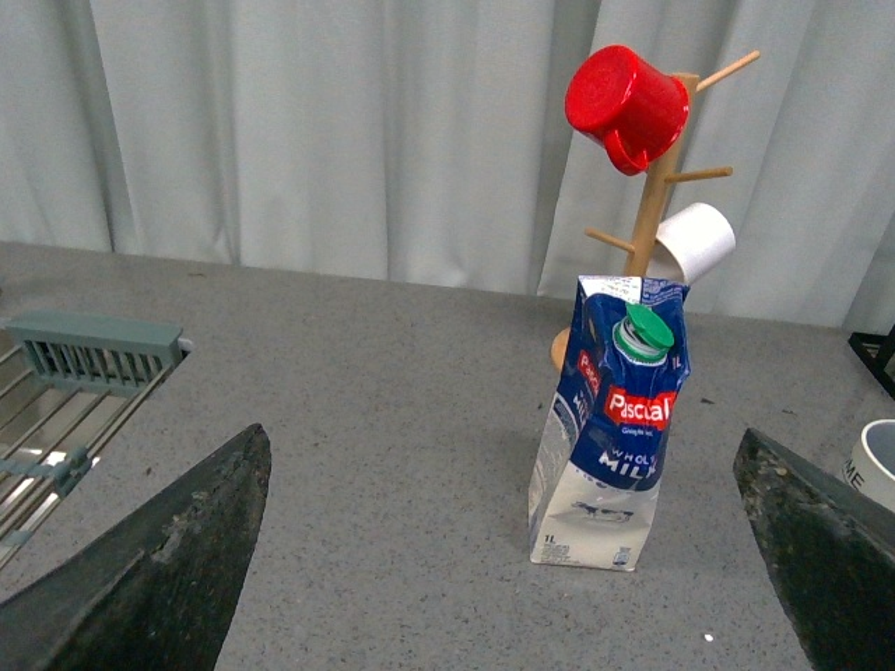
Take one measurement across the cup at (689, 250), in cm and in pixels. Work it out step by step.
Actual span ≈ 6.1 cm
Endpoints: (666, 221), (706, 271)
Span in pixels = √((706 - 666)² + (271 - 221)²) = 64 px
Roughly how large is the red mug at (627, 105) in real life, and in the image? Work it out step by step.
Actual span ≈ 9.3 cm
Endpoints: (583, 63), (671, 146)
Span in pixels = √((671 - 583)² + (146 - 63)²) = 121 px
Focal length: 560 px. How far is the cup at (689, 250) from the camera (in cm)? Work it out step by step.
Distance from the camera = focal length × actual span / span in pixels = 560 × 6.1 / 64 = 53.4 cm
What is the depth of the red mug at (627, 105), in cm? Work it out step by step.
Distance from the camera = focal length × actual span / span in pixels = 560 × 9.3 / 121 = 43.0 cm
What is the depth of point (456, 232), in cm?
69.6
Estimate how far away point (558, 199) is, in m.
0.636
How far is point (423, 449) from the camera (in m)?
0.486
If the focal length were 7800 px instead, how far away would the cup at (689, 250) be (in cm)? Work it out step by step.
Distance from the camera = focal length × actual span / span in pixels = 7800 × 6.1 / 64 = 743.4 cm
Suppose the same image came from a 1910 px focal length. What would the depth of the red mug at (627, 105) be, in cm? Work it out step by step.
Distance from the camera = focal length × actual span / span in pixels = 1910 × 9.3 / 121 = 146.8 cm
